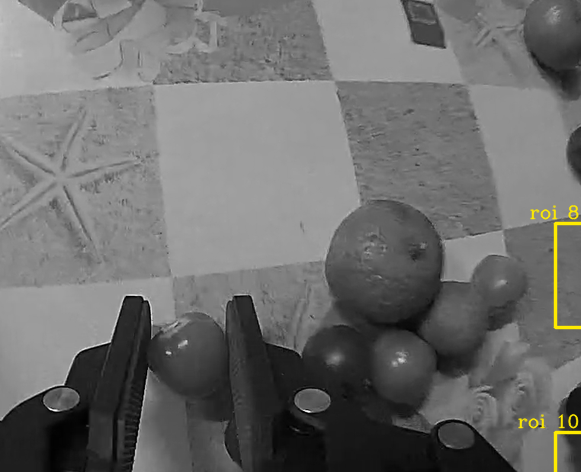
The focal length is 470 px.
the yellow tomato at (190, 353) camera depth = 4 in
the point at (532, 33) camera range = 8 in
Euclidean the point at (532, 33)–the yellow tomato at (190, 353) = 8 in
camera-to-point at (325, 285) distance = 6 in
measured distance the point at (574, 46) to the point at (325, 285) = 7 in
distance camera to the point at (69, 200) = 5 in
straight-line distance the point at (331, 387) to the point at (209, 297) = 2 in
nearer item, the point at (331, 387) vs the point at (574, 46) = The point at (331, 387)
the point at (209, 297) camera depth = 5 in
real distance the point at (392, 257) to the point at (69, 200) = 4 in
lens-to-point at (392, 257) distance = 5 in
